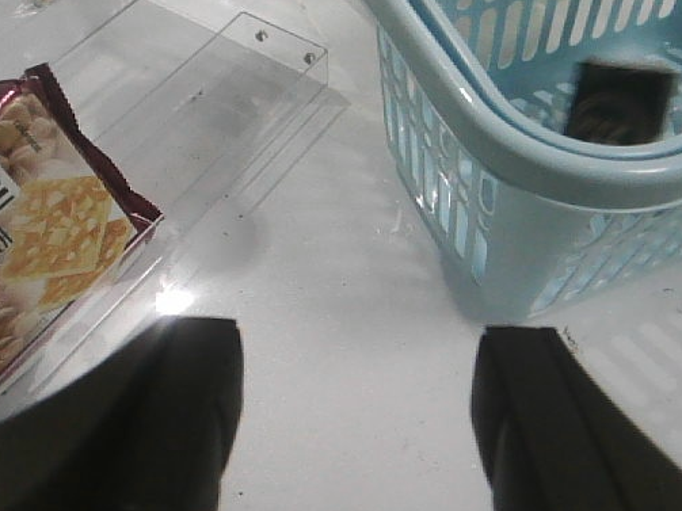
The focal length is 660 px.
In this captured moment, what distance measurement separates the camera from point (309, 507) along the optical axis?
1.120ft

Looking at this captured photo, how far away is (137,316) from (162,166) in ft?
0.38

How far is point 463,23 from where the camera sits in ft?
1.35

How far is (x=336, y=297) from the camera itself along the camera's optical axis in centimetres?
40.2

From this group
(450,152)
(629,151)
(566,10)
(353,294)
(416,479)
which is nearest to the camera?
(629,151)

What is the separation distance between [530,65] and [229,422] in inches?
16.61

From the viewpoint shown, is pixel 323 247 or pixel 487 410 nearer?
pixel 487 410

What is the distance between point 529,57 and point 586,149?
0.27m

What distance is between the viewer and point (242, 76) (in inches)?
19.81

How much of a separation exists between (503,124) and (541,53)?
270 millimetres

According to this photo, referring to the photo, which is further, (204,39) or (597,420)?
(204,39)

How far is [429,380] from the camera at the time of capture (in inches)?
14.70

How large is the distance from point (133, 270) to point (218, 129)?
12.3 cm

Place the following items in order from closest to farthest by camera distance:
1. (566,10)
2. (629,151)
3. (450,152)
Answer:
(629,151) → (450,152) → (566,10)

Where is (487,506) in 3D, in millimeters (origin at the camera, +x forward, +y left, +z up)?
(338, -73, -124)

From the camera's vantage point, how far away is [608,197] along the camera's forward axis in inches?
8.61

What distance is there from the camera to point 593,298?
1.294 ft

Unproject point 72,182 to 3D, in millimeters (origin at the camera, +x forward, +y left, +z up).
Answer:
(353, 140, 39)

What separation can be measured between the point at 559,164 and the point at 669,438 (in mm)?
211

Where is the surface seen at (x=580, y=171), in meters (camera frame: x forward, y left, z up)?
(0.214, -0.078, 0.027)

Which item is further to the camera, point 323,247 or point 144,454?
point 323,247

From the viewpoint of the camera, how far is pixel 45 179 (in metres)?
0.34

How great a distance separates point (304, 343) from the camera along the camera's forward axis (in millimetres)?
387
